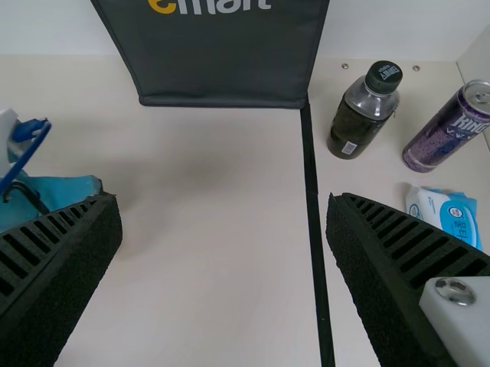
A gripper closing on the bottle at pixel (371, 99) needs an opening of about 6.7 cm.
distance from the white-and-blue pack at pixel (449, 212) to the black strip at pixel (325, 340) is roughly 25.0 cm
The camera's distance to the bottle at pixel (371, 99) comes out to 39.1 cm.
